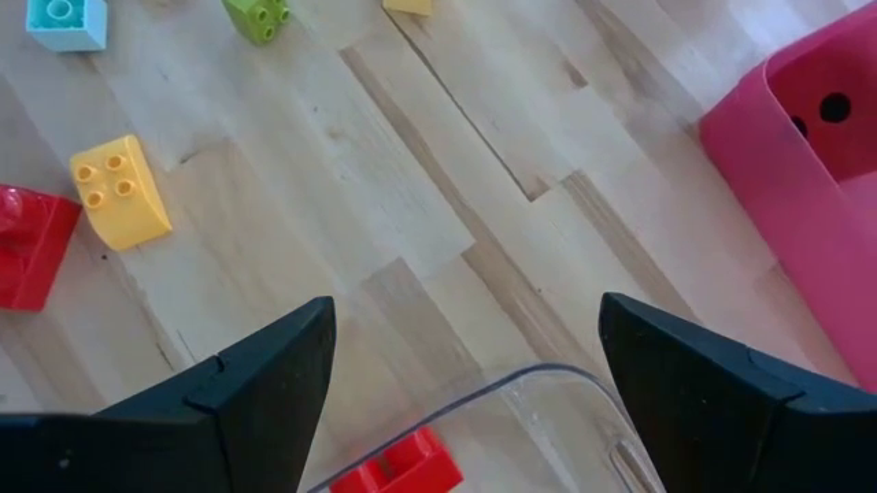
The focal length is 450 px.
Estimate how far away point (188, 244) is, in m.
0.262
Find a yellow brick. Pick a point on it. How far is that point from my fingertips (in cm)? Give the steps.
Where the fingertips would meet: at (482, 321), depth ≈ 10.9 cm
Yellow brick: at (111, 171), depth ≈ 24.5 cm
Forward = object depth - fingertip depth = 24.5 - 10.9 = 13.6 cm
Right of the fingertips ≈ -19.1 cm
Down from the fingertips ≈ -5.9 cm
Straight-line distance = sqrt(forward^2 + right^2 + down^2) = sqrt(13.6^2 + (-19.1)^2 + (-5.9)^2) = 24.2 cm
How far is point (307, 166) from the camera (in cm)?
27.8
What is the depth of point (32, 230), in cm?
23.3
